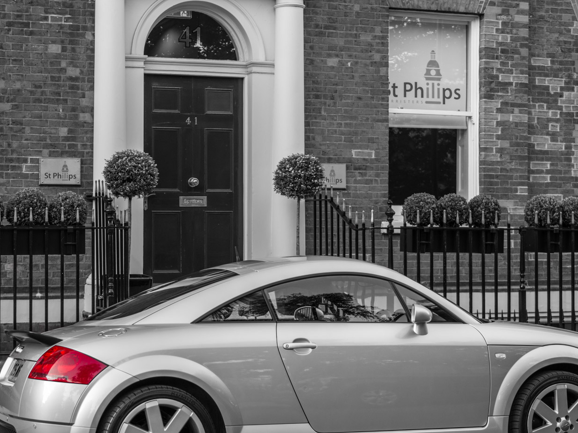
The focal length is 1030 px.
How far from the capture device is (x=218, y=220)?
11985 mm

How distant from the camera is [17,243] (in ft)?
30.5

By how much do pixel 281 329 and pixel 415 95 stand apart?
7.44m

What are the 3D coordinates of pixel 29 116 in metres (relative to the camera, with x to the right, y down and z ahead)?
(-2.82, -1.09, 11.32)

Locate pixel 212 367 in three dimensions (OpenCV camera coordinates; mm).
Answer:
(-427, 845, 5742)

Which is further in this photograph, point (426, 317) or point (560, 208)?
point (560, 208)

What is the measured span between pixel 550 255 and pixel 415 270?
1792 mm

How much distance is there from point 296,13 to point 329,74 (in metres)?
0.88

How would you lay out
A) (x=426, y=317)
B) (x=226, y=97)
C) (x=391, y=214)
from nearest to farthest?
(x=426, y=317), (x=391, y=214), (x=226, y=97)

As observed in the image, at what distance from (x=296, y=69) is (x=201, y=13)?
1.31 metres

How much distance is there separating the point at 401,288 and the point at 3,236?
14.2 feet

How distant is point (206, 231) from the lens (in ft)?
39.1

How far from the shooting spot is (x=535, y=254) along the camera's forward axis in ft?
34.9

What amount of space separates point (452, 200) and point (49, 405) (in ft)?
20.0

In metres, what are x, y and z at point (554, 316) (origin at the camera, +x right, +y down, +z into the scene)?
(3.12, 1.17, 12.05)

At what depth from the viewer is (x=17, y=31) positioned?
11302mm

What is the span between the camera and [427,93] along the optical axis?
42.5 feet

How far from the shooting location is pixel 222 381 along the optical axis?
574 centimetres

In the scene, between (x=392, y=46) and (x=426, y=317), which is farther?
(x=392, y=46)

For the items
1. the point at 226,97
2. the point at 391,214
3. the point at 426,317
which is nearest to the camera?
the point at 426,317

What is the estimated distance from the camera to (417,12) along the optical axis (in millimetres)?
12842

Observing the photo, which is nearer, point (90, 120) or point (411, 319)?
point (411, 319)

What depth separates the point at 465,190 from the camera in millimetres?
13072
